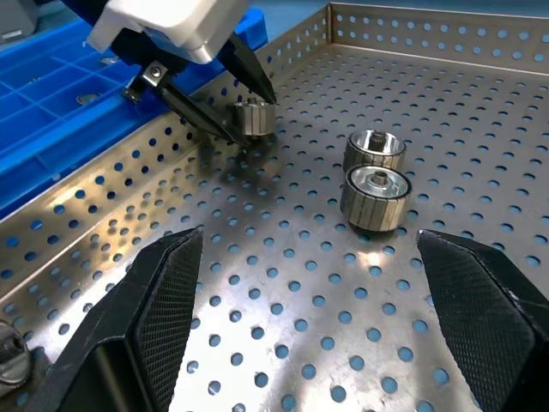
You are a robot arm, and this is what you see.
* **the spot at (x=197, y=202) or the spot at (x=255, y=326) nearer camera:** spot at (x=255, y=326)
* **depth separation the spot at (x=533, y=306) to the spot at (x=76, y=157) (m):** 0.153
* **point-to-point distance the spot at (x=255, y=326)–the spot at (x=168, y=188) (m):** 0.125
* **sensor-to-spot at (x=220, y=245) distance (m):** 0.201
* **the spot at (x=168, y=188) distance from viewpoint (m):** 0.242
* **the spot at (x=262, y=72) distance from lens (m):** 0.242
